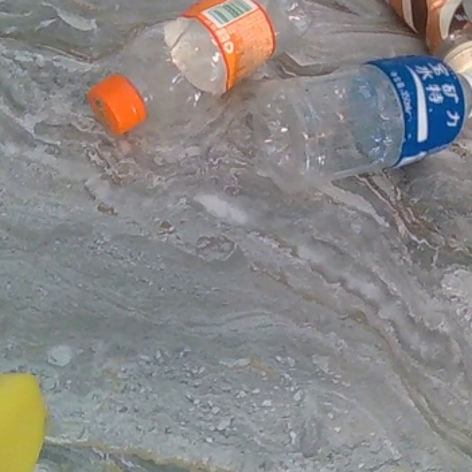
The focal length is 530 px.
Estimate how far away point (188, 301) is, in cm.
27.2
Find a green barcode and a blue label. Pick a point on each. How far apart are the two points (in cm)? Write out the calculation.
Green barcode: at (237, 7), depth: about 31.8 cm
Blue label: at (428, 85), depth: about 31.0 cm
Offset across the image: about 12.3 cm
Depth offset = 31.8 - 31.0 = 0.8 cm
Distance = sqrt(offset across the image^2 + depth offset^2) = sqrt(12.3^2 + 0.8^2) = 12.3 cm
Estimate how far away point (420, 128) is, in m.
0.310
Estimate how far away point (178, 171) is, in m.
0.315
